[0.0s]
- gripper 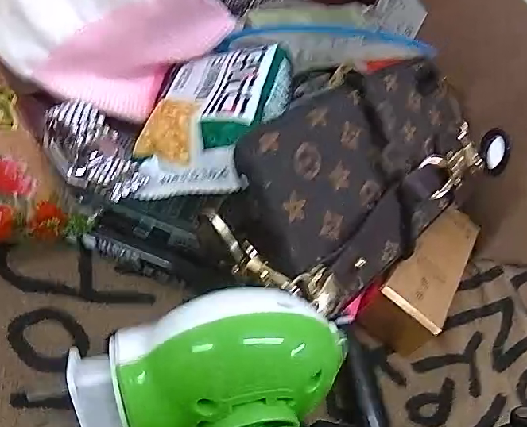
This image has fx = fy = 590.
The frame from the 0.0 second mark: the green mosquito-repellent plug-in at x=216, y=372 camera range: 5.6 inches
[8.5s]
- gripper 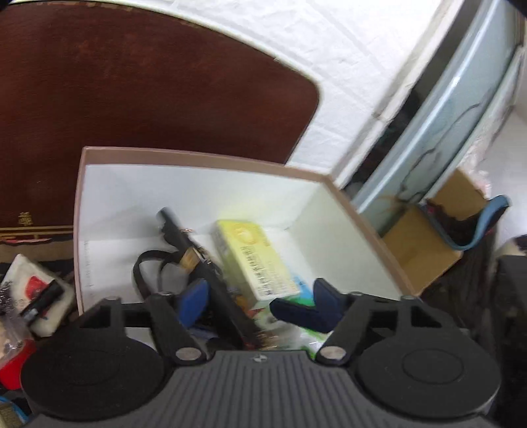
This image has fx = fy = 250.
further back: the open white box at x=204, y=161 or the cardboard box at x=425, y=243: the cardboard box
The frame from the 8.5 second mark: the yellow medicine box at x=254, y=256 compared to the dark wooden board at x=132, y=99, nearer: the dark wooden board
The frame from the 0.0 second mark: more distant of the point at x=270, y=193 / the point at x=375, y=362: the point at x=375, y=362
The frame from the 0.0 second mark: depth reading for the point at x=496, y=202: 11.7 inches
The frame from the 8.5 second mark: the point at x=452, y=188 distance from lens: 38.9 inches
